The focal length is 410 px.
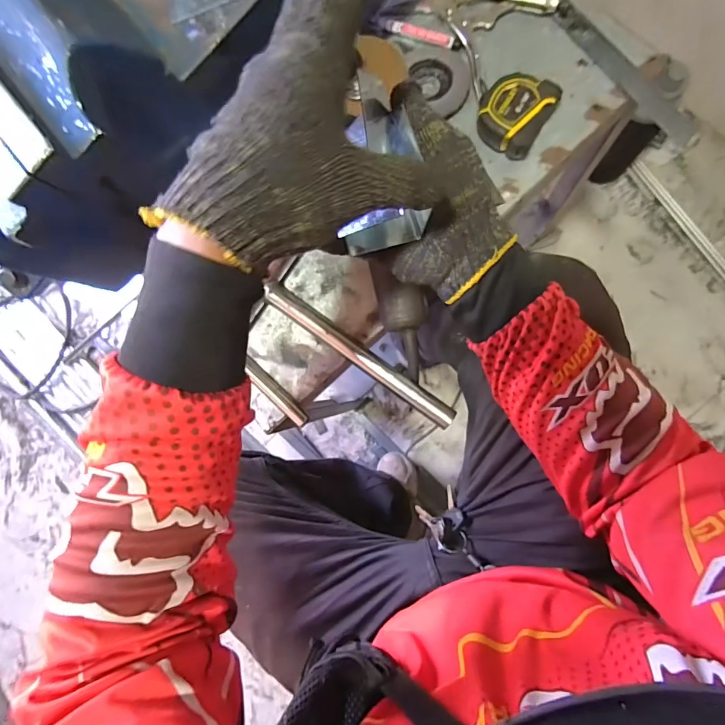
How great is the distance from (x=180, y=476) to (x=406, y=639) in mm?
277

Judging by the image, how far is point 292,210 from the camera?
0.190 meters

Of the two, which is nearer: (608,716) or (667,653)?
(608,716)

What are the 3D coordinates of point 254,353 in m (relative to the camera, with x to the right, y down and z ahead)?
(-0.133, -0.011, 0.505)

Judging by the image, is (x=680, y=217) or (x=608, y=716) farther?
(x=680, y=217)

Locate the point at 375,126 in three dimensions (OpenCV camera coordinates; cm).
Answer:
(1.0, -17.0, 29.6)

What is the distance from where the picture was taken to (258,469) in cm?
55.3

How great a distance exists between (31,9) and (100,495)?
0.338 m

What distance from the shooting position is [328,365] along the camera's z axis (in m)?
0.488

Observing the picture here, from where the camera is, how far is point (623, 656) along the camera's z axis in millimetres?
233

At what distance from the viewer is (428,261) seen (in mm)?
303

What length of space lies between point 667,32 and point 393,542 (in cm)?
109.6

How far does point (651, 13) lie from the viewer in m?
0.807

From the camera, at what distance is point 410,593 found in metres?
0.413

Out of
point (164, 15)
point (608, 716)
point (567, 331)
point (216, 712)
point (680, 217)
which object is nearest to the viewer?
point (608, 716)

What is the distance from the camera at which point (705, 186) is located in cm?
90.9

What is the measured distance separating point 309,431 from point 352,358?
1.986 ft

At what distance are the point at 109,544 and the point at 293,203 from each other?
182 millimetres

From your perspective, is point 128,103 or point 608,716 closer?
point 608,716

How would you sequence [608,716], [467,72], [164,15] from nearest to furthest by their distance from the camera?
[608,716] < [164,15] < [467,72]

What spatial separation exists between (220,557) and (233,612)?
55 mm

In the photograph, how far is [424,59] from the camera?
47.3 centimetres

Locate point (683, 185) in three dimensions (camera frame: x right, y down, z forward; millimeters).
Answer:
(718, -395, 919)
